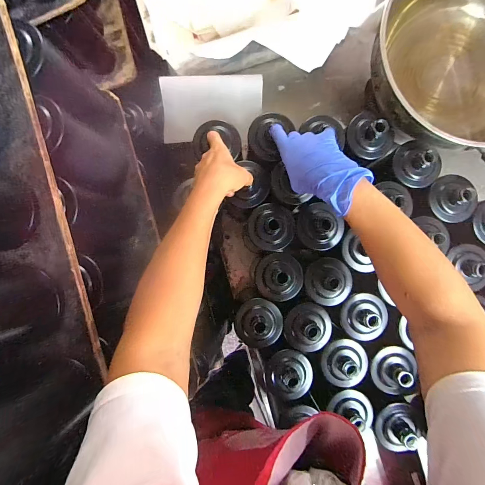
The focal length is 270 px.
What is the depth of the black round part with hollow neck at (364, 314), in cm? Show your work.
Endpoints: (363, 293), (363, 341)
Actual size ≈ 7.8 cm
Apparent size = 341 − 293 = 48 px
Depth = focal length × actual size / apparent size = 270 × 7.8 / 48 = 43.9 cm
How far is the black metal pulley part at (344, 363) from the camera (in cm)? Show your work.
Endpoints: (344, 339), (344, 388)
Actual size ≈ 7.9 cm
Apparent size = 388 − 339 = 49 px
Depth = focal length × actual size / apparent size = 270 × 7.9 / 49 = 43.5 cm
